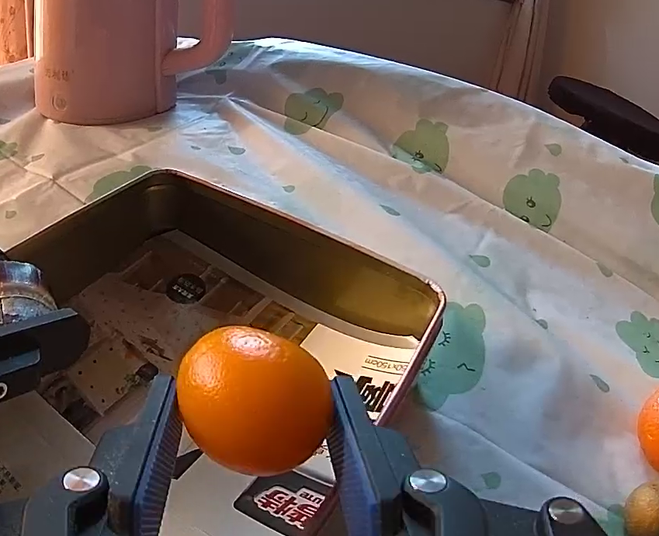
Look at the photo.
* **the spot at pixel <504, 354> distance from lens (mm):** 217
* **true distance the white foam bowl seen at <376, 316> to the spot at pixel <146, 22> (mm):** Not visible.
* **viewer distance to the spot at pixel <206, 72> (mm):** 420
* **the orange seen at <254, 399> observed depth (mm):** 95
